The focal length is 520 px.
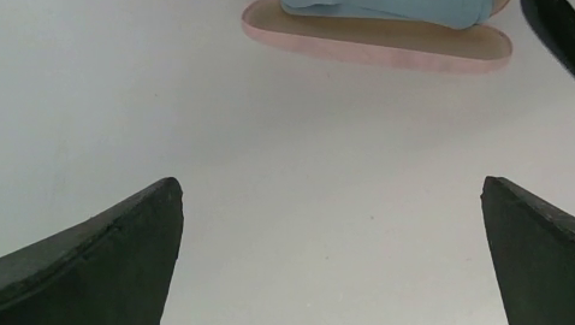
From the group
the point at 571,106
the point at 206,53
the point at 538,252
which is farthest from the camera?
the point at 206,53

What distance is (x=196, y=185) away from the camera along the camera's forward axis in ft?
1.131

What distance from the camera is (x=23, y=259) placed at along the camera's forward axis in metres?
0.096

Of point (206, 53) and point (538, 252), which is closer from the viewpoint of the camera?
point (538, 252)

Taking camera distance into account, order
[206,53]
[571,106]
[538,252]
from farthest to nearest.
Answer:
[206,53], [571,106], [538,252]

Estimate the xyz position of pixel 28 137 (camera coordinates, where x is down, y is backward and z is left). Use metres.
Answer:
(-0.017, -0.365, 0.172)

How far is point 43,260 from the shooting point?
93mm

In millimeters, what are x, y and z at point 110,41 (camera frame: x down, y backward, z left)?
(-82, -360, 119)

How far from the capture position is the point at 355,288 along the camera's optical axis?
1.067 ft

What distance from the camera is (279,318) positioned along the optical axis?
331 mm

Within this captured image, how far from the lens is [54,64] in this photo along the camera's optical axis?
365 millimetres

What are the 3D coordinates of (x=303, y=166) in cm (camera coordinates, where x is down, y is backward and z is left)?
(0.2, -33.5, -1.1)

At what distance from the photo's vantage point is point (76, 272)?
0.094 m

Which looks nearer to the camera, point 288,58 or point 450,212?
point 450,212

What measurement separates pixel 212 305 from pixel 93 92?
0.530ft

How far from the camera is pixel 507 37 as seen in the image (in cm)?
29.9

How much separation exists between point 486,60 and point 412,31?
0.055m

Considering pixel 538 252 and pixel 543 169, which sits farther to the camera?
pixel 543 169

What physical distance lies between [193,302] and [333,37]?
0.613 feet

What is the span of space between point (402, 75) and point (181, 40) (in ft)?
0.490

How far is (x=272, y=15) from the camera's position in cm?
32.3

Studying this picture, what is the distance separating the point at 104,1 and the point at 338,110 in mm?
179

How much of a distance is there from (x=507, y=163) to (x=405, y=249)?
0.084m
